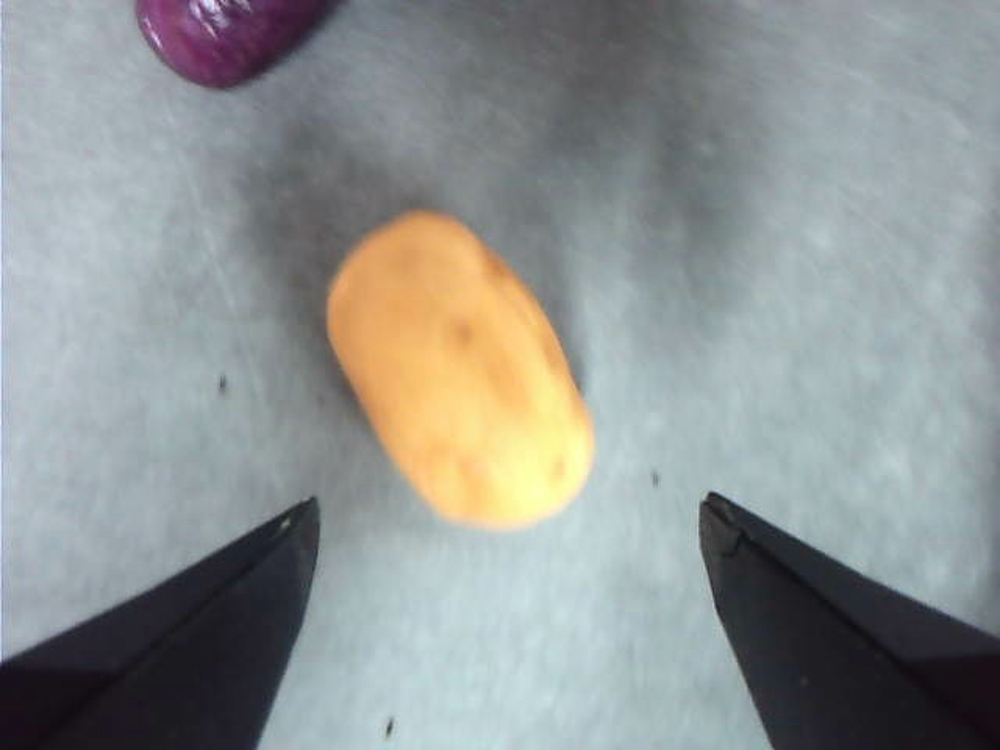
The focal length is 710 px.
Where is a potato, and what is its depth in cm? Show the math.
Position in the image: (461, 372)
Edge pixels: (384, 226), (537, 522)
Size in pixels = sqrt((537 - 384)^2 + (522 - 226)^2) = 333 px
Physical size: about 9.3 cm
Distance = focal length * physical size / size in pixels = 710 * 9.3 / 333 = 19.8 cm
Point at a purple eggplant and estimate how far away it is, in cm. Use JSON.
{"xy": [228, 32], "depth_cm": 18.8}
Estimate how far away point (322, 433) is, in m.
0.228
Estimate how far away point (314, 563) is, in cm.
12.8
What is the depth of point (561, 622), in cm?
25.0
